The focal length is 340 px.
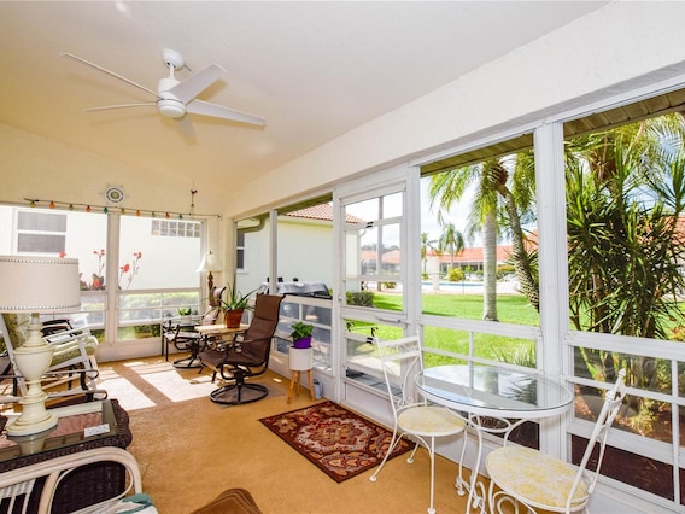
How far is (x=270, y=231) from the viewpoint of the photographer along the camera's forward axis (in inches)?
196

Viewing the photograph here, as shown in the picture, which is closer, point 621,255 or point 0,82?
point 621,255

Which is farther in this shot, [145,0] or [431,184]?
[431,184]

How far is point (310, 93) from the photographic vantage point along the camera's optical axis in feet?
9.32

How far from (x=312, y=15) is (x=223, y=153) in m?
2.74

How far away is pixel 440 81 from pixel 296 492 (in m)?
2.90

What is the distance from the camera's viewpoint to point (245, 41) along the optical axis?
2.31 meters

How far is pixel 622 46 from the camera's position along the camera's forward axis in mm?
1655

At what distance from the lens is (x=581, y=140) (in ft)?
6.66

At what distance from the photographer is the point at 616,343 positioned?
1.81 metres

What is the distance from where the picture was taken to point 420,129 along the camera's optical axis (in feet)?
8.66

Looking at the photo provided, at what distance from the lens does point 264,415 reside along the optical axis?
326 cm

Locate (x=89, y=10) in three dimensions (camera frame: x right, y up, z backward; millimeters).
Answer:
(-1624, 1587, -2223)

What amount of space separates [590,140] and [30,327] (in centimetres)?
320

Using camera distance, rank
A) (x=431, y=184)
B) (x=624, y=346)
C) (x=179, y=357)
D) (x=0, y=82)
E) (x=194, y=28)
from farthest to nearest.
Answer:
(x=179, y=357)
(x=0, y=82)
(x=431, y=184)
(x=194, y=28)
(x=624, y=346)

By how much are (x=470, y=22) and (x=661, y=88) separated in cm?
101

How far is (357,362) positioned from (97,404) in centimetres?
216

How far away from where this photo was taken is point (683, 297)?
1675 mm

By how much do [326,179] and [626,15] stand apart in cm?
255

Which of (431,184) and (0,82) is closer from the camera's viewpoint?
(431,184)

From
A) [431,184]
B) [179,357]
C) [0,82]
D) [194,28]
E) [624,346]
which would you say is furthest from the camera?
[179,357]

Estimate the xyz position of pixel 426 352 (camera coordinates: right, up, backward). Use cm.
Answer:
(69, -79, -280)

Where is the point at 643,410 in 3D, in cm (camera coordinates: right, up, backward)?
(155, -79, -175)
